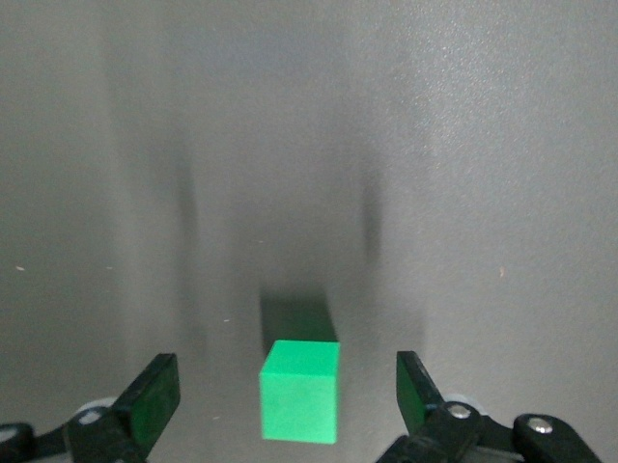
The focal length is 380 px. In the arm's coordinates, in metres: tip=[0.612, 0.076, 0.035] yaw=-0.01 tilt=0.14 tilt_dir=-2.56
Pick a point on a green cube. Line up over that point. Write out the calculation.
Green cube: at (301, 391)
Spot straight below the gripper: (294, 358)
Offset right in the image ≈ 0.004 m
Offset up in the image ≈ -0.011 m
Image right, in the arm's axes = (cos(yaw), sin(yaw)) = (cos(-0.01), sin(-0.01)) = (1.000, -0.010)
Image up, in the arm's axes = (-sin(yaw), cos(yaw)) = (0.010, 1.000)
Move = offset right × image right + offset up × image up = 0.004 × (1.000, -0.010) + (-0.011) × (0.010, 1.000) = (0.004, -0.011) m
New position = tip + move = (0.612, 0.076) + (0.004, -0.011) = (0.616, 0.065) m
Length of the move = √(0.004² + (-0.011)²) = 0.012 m
Already lined up (within 0.02 m)? 0.012 < 0.02, so yes
